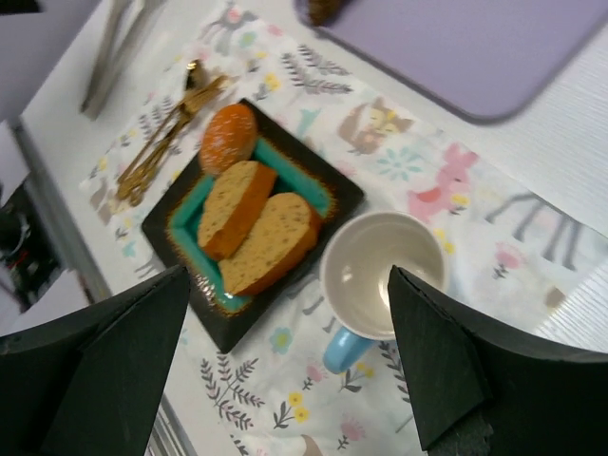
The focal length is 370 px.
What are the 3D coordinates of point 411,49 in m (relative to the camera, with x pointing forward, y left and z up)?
(0.374, -0.109, 0.186)

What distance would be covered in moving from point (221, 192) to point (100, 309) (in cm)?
30.2

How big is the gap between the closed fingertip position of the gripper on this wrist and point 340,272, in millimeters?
112

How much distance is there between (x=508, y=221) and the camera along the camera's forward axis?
30.1cm

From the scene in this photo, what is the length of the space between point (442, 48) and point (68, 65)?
671 millimetres

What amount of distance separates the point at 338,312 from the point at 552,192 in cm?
20.0

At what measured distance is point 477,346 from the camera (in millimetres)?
83

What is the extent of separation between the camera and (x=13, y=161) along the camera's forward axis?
0.677 metres

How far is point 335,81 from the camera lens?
0.407m

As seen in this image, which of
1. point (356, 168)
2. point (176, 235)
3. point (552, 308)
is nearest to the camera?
point (552, 308)

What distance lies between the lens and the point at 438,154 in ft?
1.109

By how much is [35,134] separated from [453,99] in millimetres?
722

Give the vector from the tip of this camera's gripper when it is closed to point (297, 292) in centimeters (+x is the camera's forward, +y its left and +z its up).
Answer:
(21.4, 0.0, -4.0)

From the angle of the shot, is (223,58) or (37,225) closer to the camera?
(223,58)

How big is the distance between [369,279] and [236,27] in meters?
0.414

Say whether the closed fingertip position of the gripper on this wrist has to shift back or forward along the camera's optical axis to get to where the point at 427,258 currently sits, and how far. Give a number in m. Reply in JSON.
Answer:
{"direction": "forward", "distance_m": 0.097}

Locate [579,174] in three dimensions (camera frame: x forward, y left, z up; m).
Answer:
(0.287, -0.215, 0.046)

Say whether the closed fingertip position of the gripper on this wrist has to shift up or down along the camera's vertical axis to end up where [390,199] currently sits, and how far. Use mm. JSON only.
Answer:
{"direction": "up", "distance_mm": 48}

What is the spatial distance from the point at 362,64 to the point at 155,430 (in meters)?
0.460

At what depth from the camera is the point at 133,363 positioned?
3.72 inches

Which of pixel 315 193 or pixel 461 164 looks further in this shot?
pixel 315 193

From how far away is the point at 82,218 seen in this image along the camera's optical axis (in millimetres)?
554

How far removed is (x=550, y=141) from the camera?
30.2 cm

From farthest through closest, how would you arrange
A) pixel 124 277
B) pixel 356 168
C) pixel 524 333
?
1. pixel 124 277
2. pixel 356 168
3. pixel 524 333

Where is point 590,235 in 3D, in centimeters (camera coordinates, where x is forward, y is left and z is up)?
(27.5, -21.4, -0.1)

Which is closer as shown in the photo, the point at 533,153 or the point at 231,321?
the point at 533,153

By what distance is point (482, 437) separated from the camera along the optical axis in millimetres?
81
